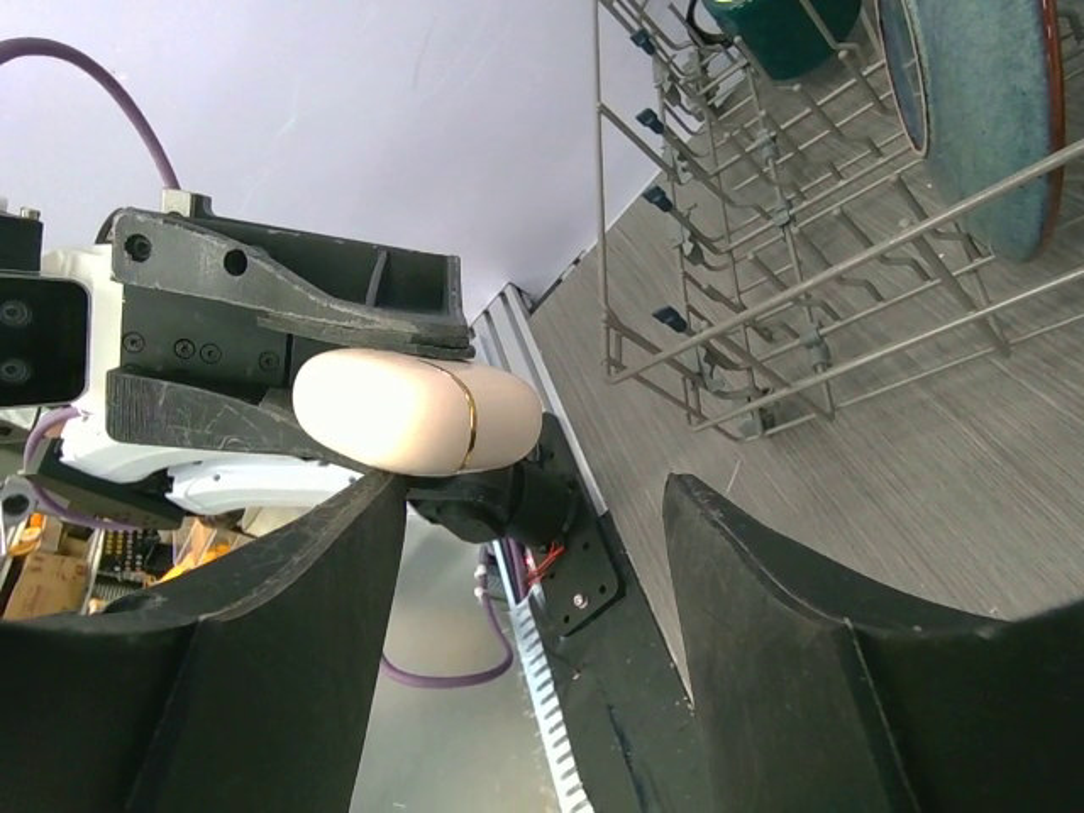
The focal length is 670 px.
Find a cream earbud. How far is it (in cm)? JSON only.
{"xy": [397, 414], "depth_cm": 12.6}
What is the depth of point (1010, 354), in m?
0.349
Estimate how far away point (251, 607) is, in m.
0.072
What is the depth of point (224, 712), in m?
0.066
